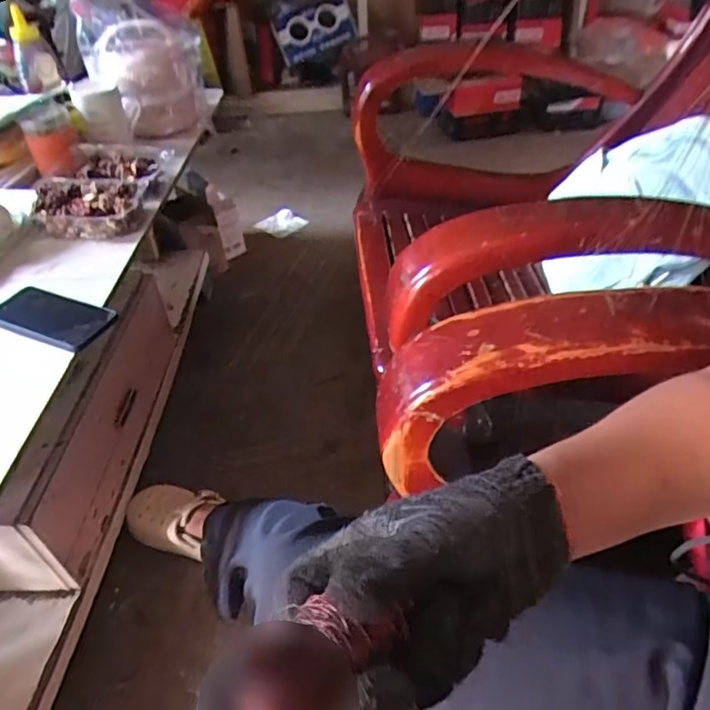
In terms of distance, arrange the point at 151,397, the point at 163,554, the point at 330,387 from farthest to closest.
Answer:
1. the point at 330,387
2. the point at 151,397
3. the point at 163,554

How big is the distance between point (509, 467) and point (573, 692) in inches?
10.20

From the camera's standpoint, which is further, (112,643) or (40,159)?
(40,159)

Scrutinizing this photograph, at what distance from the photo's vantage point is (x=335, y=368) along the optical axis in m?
1.197

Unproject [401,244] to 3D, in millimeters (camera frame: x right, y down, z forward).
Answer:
(86, -205, 1044)

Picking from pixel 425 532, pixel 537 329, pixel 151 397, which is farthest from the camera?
pixel 151 397

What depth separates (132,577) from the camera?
0.858m

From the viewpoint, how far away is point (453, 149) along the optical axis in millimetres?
1942

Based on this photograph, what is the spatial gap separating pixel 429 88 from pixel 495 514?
167.0cm

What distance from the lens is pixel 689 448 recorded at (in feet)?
1.095

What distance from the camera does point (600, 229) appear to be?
55.7 cm

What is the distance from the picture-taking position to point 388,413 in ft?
1.654

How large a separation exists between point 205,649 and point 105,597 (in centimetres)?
16.8

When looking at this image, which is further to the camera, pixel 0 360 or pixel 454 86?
pixel 454 86

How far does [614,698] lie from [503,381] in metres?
0.248

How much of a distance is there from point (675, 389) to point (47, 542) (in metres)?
0.723

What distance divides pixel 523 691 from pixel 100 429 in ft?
2.233

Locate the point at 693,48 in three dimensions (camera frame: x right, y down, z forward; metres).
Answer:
(0.736, -0.667, 1.219)

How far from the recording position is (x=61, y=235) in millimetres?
794

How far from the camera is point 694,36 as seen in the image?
3.939ft

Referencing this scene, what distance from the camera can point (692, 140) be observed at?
3.021 feet

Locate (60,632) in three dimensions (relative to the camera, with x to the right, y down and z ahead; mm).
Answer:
(-387, 365, 736)

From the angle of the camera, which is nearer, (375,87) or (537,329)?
(537,329)
